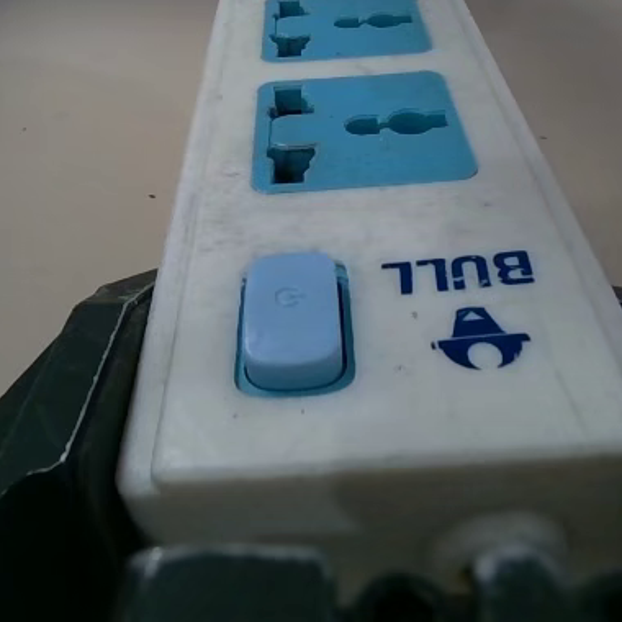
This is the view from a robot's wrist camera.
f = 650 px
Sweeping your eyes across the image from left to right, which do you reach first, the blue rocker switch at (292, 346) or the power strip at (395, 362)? The blue rocker switch.
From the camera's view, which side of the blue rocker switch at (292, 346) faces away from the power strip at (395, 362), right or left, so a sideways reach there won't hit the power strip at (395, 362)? Left.
